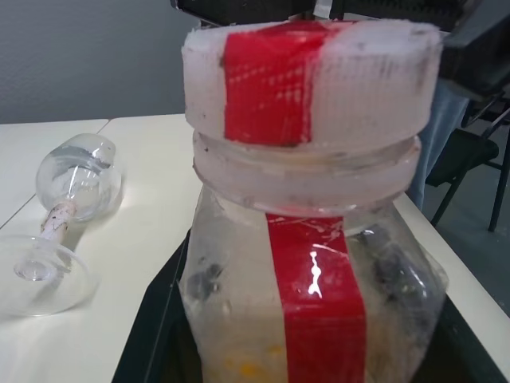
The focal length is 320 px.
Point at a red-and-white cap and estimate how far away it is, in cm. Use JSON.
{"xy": [339, 87], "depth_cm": 5.5}
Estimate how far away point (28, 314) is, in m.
0.21
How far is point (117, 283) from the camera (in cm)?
23.7
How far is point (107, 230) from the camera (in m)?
0.29
